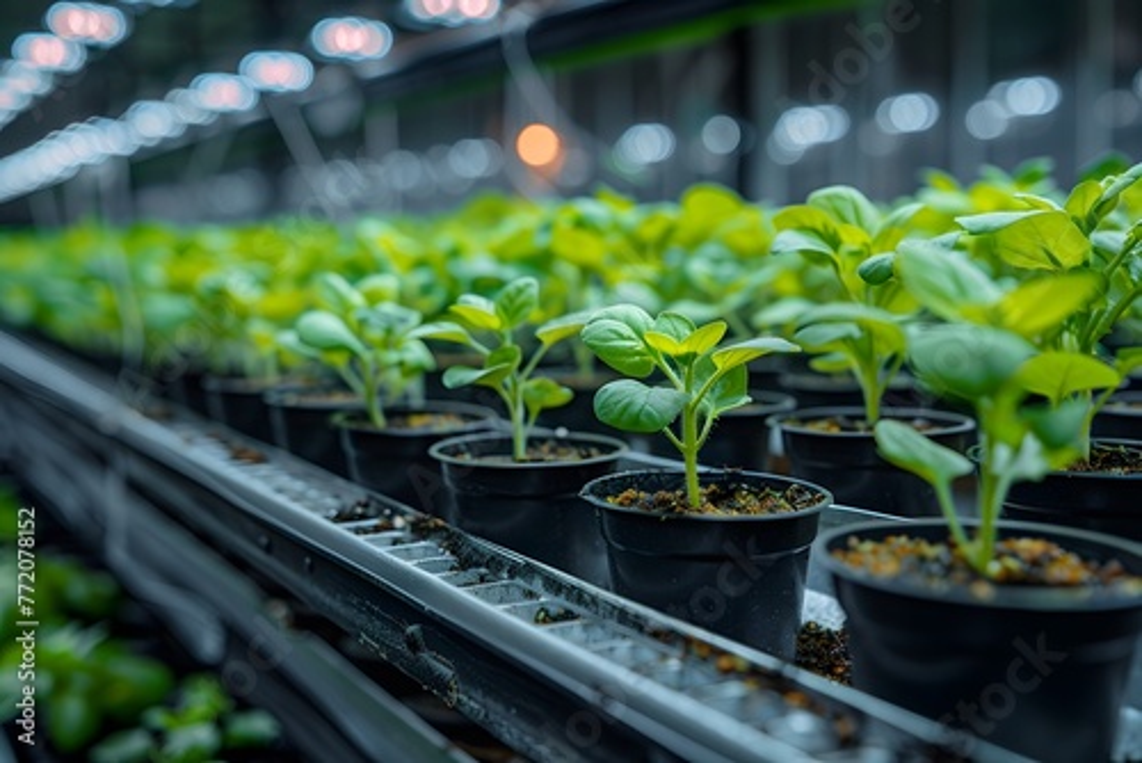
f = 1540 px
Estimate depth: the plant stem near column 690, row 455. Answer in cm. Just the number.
62.2
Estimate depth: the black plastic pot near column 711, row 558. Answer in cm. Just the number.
59.4
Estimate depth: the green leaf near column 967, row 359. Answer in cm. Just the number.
48.4
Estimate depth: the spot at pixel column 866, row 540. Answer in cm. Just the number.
54.6
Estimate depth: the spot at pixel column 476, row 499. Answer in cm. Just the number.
73.0
